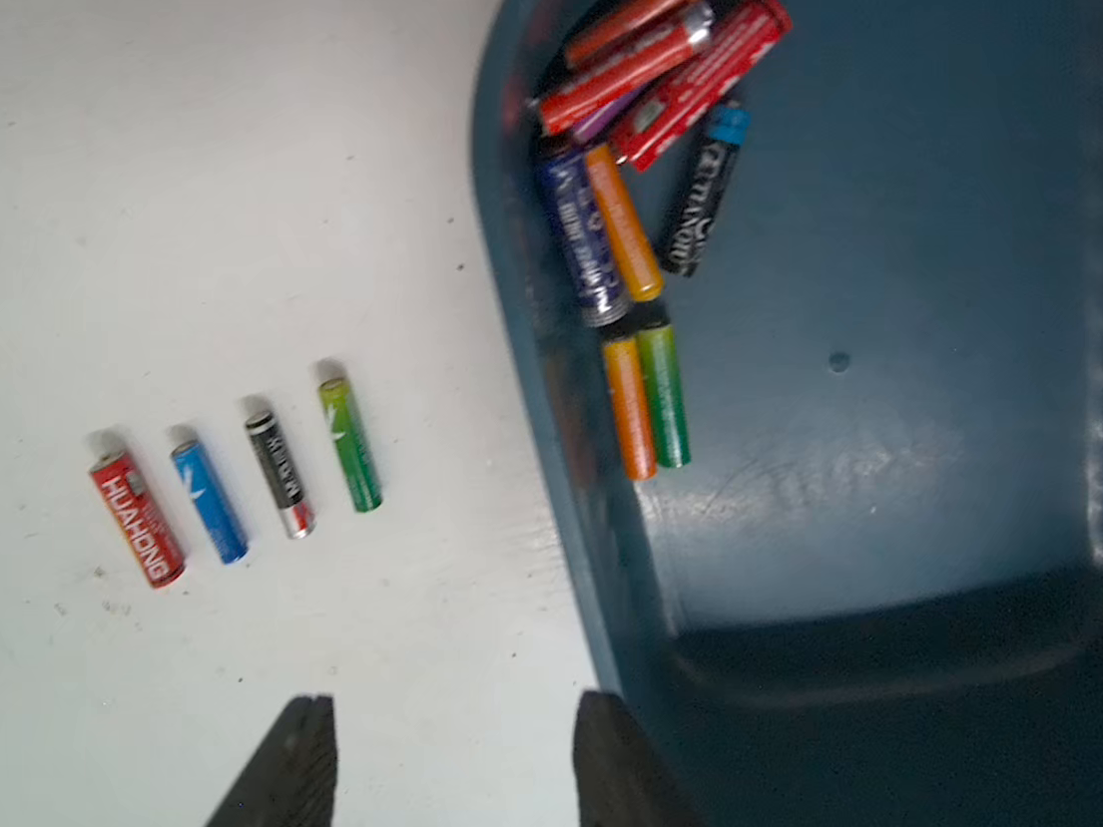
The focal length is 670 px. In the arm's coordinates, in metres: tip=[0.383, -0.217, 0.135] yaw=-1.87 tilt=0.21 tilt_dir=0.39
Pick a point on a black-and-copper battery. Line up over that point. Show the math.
Black-and-copper battery: pixel (266, 432)
Where the gripper would land: (515, 394)
Gap right in the picture: about -0.082 m
Gap up in the picture: about -0.014 m
Picture right, in the arm's axes = (cos(yaw), sin(yaw)) = (cos(-1.87), sin(-1.87)) = (-0.295, -0.956)
Picture up, in the arm's axes = (-sin(yaw), cos(yaw)) = (0.956, -0.295)
Move = gap right * picture right + gap up * picture up = -0.082 * (-0.295, -0.956) + (-0.014) * (0.956, -0.295) = (0.011, 0.083) m
Goal = tip + move = (0.383, -0.217) + (0.011, 0.083) = (0.394, -0.134) m
Distance to move = sqrt(0.011^2 + 0.083^2) = 0.084 m
Lined up before moving (within 0.02 m)? 0.084 >= 0.02, so no
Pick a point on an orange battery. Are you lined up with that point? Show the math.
Orange battery: pixel (632, 248)
Where the gripper would land: (515, 394)
Gap right in the picture: about 0.032 m
Gap up in the picture: about 0.045 m
Picture right, in the arm's axes = (cos(yaw), sin(yaw)) = (cos(-1.87), sin(-1.87)) = (-0.295, -0.956)
Picture up, in the arm's axes = (-sin(yaw), cos(yaw)) = (0.956, -0.295)
Move = gap right * picture right + gap up * picture up = 0.032 * (-0.295, -0.956) + 0.045 * (0.956, -0.295) = (0.034, -0.044) m
Goal = tip + move = (0.383, -0.217) + (0.034, -0.044) = (0.417, -0.261) m
Distance to move = sqrt(0.034^2 + (-0.044)^2) = 0.056 m
Lined up (within 0.02 m)? 0.056 >= 0.02, so no
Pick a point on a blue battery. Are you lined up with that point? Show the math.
Blue battery: pixel (193, 461)
Where the gripper would land: (515, 394)
Gap right in the picture: about -0.110 m
Gap up in the picture: about -0.027 m
Picture right, in the arm's axes = (cos(yaw), sin(yaw)) = (cos(-1.87), sin(-1.87)) = (-0.295, -0.956)
Picture up, in the arm's axes = (-sin(yaw), cos(yaw)) = (0.956, -0.295)
Move = gap right * picture right + gap up * picture up = -0.110 * (-0.295, -0.956) + (-0.027) * (0.956, -0.295) = (0.007, 0.113) m
Goal = tip + move = (0.383, -0.217) + (0.007, 0.113) = (0.390, -0.104) m
Distance to move = sqrt(0.007^2 + 0.113^2) = 0.113 m
Lined up (within 0.02 m)? 0.113 >= 0.02, so no
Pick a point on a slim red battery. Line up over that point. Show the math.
Slim red battery: pixel (120, 477)
Where the gripper would land: (515, 394)
Gap right in the picture: about -0.135 m
Gap up in the picture: about -0.032 m
Picture right, in the arm's axes = (cos(yaw), sin(yaw)) = (cos(-1.87), sin(-1.87)) = (-0.295, -0.956)
Picture up, in the arm's axes = (-sin(yaw), cos(yaw)) = (0.956, -0.295)
Move = gap right * picture right + gap up * picture up = -0.135 * (-0.295, -0.956) + (-0.032) * (0.956, -0.295) = (0.009, 0.139) m
Goal = tip + move = (0.383, -0.217) + (0.009, 0.139) = (0.392, -0.078) m
Distance to move = sqrt(0.009^2 + 0.139^2) = 0.139 m
Lined up before moving (within 0.02 m)? 0.139 >= 0.02, so no
